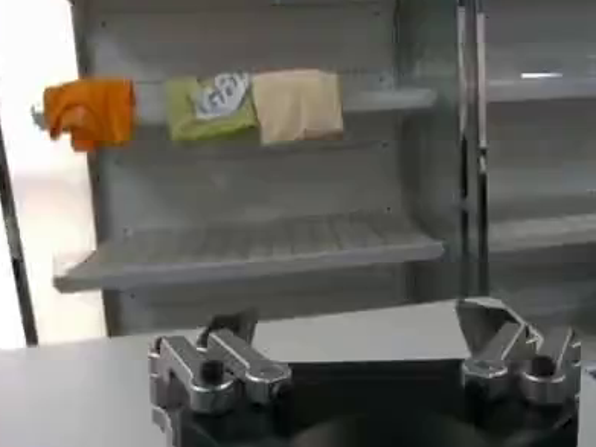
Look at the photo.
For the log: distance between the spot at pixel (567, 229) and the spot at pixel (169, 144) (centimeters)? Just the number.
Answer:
113.2
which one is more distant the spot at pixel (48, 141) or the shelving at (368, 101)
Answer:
spot at pixel (48, 141)
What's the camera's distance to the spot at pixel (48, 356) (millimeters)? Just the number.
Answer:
633
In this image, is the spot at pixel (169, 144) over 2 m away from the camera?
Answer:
no
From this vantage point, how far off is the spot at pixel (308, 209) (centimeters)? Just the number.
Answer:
156.3
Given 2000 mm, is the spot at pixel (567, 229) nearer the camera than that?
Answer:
yes
